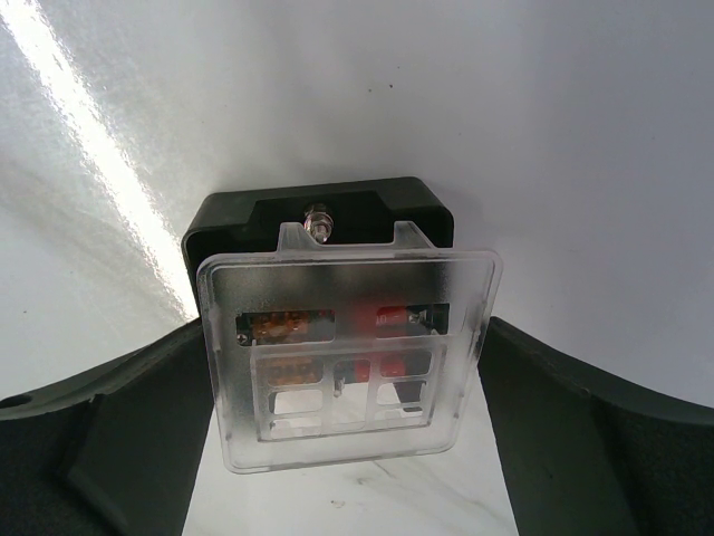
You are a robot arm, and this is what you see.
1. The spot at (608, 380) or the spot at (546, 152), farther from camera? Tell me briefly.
The spot at (546, 152), it's more distant.
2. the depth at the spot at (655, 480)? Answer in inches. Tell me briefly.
Around 2.4 inches.
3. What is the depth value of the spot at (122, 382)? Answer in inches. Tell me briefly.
It's roughly 3.4 inches from the lens.
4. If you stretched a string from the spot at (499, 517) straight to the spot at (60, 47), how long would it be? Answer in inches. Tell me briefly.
I get 13.2 inches.
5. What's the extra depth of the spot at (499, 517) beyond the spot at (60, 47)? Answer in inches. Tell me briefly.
The gap is 6.1 inches.
